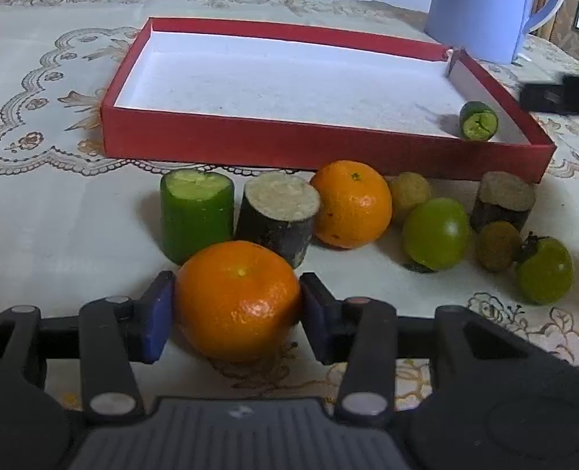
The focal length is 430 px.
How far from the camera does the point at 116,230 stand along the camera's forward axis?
0.646 ft

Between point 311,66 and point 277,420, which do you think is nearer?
point 277,420

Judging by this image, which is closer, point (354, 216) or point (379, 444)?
point (379, 444)

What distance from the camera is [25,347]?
0.07m

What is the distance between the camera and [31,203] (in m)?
0.20

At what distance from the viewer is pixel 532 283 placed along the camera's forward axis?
19.1cm

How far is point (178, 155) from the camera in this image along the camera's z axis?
9.46 inches

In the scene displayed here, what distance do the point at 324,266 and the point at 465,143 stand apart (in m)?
0.13

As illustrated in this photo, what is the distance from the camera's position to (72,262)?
0.18 m

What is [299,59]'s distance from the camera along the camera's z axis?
38.6 centimetres

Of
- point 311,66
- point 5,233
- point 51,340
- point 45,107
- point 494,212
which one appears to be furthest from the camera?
point 311,66

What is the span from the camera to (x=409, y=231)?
0.671ft

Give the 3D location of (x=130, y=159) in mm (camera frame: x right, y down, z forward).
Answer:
(-94, -44, 240)

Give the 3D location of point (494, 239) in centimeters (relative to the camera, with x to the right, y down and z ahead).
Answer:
(10.9, 0.5, 21.0)

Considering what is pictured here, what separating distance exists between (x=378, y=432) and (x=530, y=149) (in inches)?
10.83

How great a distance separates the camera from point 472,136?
318mm

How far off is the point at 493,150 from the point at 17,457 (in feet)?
0.95

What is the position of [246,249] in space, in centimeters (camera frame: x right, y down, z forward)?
(-1.5, 0.5, 14.7)

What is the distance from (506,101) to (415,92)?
89 mm

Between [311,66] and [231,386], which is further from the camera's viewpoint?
[311,66]

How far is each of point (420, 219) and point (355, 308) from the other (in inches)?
4.24

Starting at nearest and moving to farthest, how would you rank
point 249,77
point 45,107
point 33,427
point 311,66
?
1. point 33,427
2. point 45,107
3. point 249,77
4. point 311,66

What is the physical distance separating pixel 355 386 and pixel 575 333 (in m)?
0.18
